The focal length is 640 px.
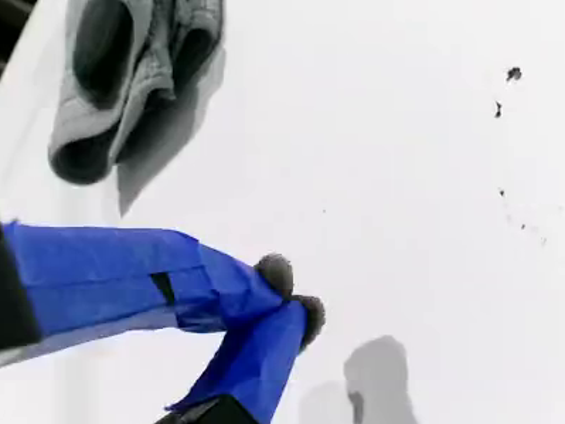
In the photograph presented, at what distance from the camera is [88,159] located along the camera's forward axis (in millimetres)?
302

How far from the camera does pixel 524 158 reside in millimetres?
131

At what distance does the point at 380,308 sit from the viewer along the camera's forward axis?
0.504ft

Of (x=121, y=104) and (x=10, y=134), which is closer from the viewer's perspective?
(x=121, y=104)

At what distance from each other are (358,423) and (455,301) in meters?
0.04

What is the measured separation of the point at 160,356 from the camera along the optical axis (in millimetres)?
234

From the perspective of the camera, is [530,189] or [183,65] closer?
[530,189]

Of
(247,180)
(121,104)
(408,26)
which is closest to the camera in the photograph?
(408,26)

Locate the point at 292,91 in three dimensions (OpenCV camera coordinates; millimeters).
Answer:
(4, -41, 220)

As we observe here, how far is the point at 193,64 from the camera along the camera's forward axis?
292 mm

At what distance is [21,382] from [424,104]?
0.917ft

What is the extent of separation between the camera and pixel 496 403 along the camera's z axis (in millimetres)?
121

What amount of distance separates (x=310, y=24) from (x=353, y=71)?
39mm

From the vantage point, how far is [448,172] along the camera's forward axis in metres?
0.15

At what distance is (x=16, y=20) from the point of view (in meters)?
2.54

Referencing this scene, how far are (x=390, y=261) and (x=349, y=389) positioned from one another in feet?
0.11

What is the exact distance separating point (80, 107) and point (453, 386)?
21.9 cm

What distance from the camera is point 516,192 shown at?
131 mm

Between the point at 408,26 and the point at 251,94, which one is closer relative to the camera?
the point at 408,26

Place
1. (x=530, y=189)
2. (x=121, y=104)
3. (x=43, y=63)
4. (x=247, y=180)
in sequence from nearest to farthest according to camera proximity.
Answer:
1. (x=530, y=189)
2. (x=247, y=180)
3. (x=121, y=104)
4. (x=43, y=63)

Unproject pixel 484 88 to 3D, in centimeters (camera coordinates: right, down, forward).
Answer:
(4.7, -2.8, 14.5)

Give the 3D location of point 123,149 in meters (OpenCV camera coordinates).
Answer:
(-0.078, -0.031, 0.332)

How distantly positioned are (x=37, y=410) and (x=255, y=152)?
0.18 m
